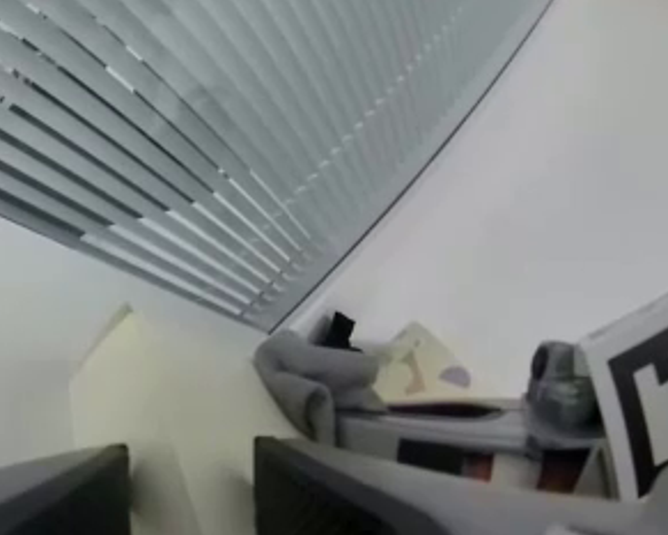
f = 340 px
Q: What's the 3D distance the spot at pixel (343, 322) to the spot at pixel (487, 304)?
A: 29.4 centimetres
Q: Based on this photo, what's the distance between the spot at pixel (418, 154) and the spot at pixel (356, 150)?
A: 15.3 centimetres
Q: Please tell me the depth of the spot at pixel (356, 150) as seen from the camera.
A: 48.9 centimetres
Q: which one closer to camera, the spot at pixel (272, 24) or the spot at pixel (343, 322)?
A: the spot at pixel (272, 24)
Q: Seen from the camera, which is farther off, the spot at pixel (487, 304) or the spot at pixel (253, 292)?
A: the spot at pixel (487, 304)
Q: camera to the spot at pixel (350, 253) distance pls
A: 58.1 centimetres
